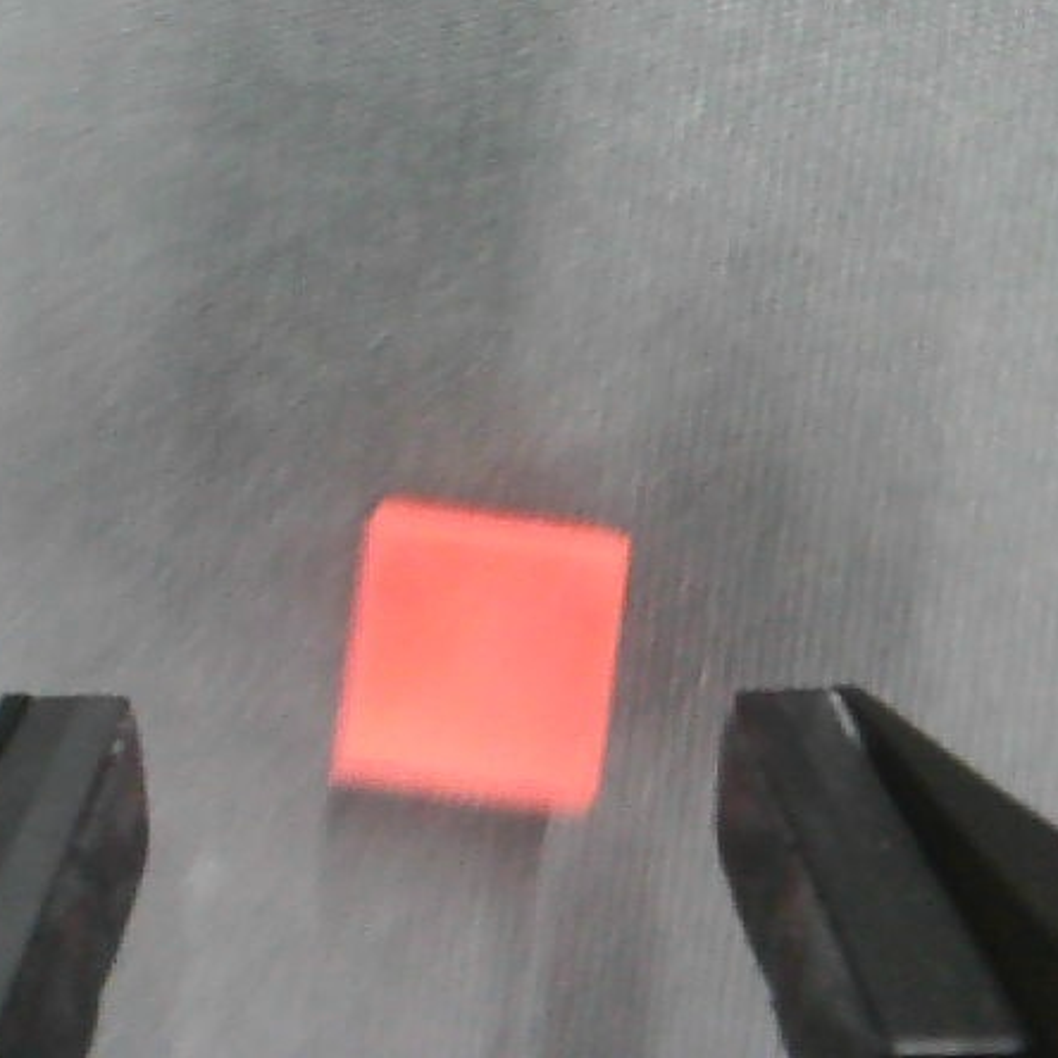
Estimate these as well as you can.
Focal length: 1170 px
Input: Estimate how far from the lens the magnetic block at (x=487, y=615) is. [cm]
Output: 14.5 cm
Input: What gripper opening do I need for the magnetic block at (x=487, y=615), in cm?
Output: 3.3 cm
